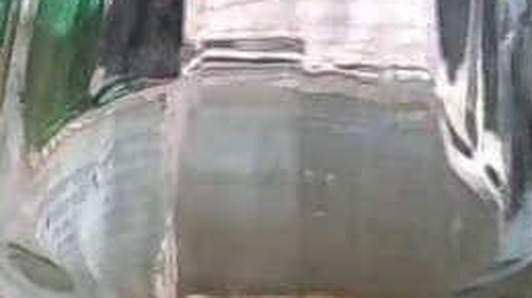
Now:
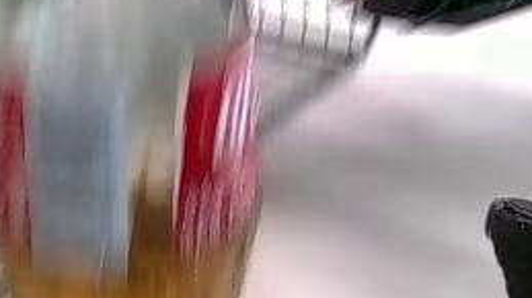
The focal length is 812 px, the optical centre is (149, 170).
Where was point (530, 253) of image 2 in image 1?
on the gripper
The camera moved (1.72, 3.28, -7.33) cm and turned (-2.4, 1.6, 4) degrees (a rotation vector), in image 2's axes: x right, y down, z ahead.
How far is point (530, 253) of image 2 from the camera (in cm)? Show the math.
Match in image 1: it moves with the camera, so can't triangulate
Depth by eye ≈ 9.1 cm
